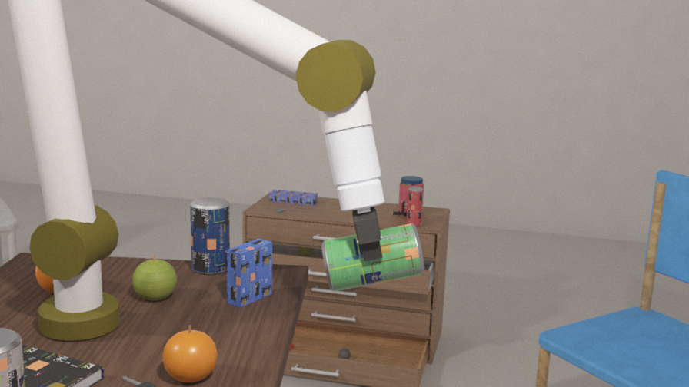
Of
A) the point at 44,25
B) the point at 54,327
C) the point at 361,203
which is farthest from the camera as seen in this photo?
the point at 54,327

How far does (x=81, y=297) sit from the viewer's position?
1083 mm

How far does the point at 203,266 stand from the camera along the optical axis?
4.384ft

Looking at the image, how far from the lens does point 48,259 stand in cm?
105.7

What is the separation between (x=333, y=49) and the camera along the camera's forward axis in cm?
94.3

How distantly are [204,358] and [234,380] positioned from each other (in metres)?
0.06

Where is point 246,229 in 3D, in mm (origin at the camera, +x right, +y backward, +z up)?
(-356, -2855, -132)

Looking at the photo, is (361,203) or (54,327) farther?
(54,327)

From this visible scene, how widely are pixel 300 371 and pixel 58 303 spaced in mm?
1623

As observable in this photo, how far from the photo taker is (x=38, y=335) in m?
1.09

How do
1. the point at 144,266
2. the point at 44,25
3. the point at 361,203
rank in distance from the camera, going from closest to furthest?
the point at 361,203
the point at 44,25
the point at 144,266

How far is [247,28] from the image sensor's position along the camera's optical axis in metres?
0.96

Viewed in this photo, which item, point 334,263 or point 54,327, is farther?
point 54,327

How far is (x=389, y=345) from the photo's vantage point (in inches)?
114.39

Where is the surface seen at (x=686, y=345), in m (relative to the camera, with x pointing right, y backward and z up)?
(0.849, -1.954, -0.379)

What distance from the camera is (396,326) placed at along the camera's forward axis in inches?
110.55

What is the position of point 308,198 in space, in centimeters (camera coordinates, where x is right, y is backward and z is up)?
(-13.5, -296.4, -1.9)

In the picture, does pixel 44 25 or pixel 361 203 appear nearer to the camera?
pixel 361 203

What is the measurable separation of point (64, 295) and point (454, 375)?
6.245 feet

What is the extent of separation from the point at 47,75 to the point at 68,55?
0.04 metres

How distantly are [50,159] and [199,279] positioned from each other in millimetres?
372

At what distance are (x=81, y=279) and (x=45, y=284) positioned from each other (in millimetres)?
167

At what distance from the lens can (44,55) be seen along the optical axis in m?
1.01
